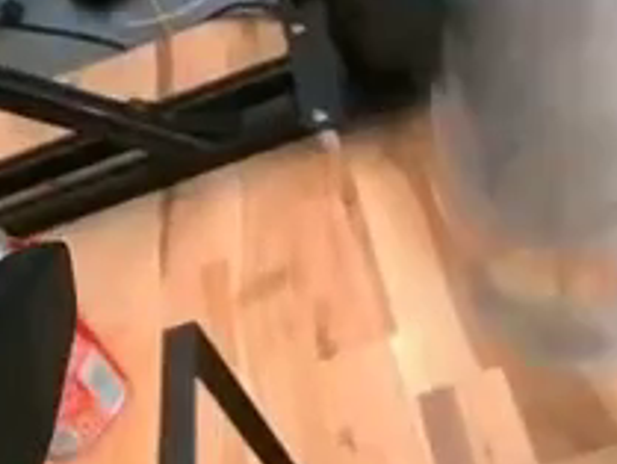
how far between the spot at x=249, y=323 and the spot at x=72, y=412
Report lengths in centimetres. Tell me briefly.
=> 10.4 cm
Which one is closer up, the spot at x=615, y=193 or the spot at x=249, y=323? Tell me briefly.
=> The spot at x=615, y=193, I think.
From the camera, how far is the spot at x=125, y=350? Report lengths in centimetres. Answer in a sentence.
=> It's about 56.3 cm away.
